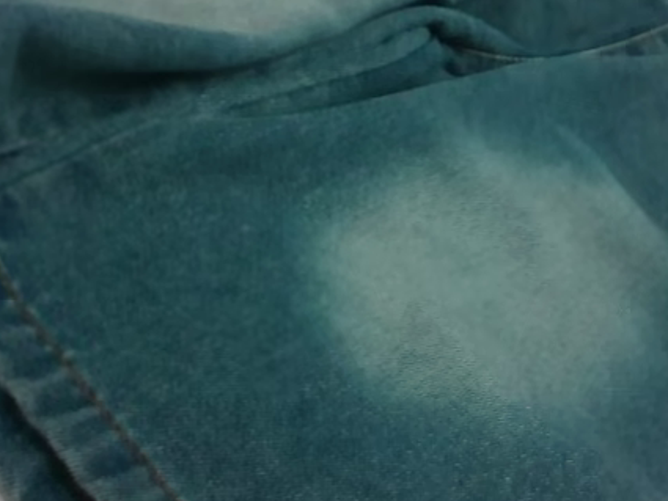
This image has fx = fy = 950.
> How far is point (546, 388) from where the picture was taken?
The camera sees point (546, 388) at a depth of 28.2 cm.
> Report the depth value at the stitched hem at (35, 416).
The distance between the lens and the stitched hem at (35, 416) is 19.6 cm.
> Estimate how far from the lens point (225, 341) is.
The estimated depth of point (225, 341) from the camera is 23.4 cm.
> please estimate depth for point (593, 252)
Point (593, 252) lies at roughly 34.6 cm from the camera.
